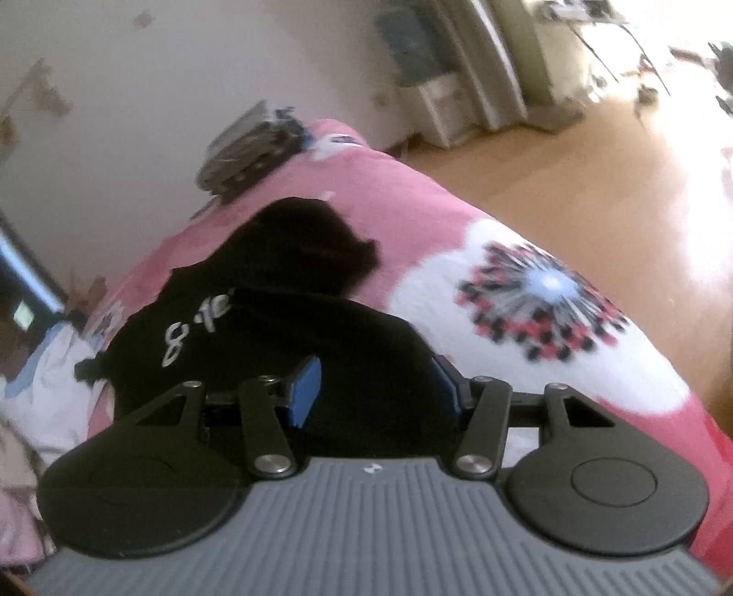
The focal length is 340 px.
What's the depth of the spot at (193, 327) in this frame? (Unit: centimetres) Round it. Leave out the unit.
37

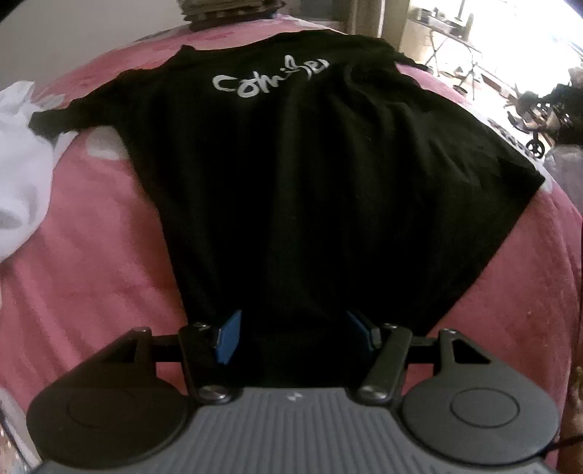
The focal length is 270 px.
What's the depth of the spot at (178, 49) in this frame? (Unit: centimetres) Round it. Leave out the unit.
42

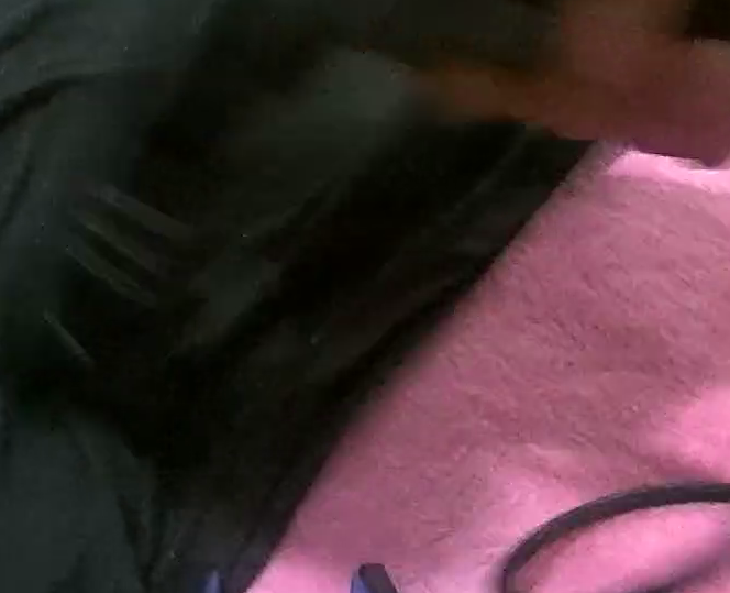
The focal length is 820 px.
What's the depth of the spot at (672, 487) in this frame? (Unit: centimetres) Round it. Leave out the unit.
16

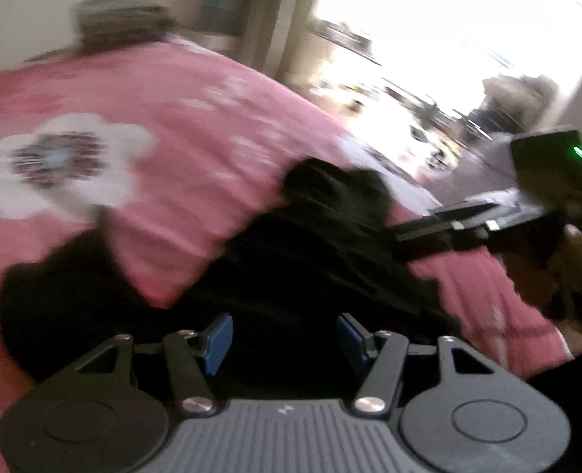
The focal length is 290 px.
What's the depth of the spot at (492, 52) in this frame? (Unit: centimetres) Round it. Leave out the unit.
180

